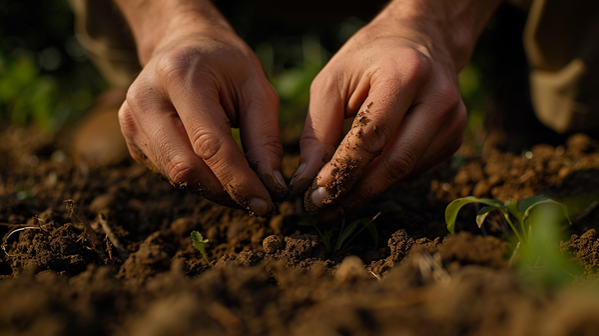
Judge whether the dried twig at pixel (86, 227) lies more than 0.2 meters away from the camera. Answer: yes
